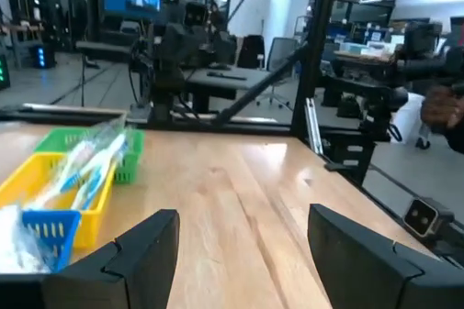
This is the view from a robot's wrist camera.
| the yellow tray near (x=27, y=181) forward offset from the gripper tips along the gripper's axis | 24.8 centimeters |
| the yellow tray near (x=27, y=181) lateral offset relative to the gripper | 25.0 centimeters left |
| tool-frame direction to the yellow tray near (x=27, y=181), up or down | down |
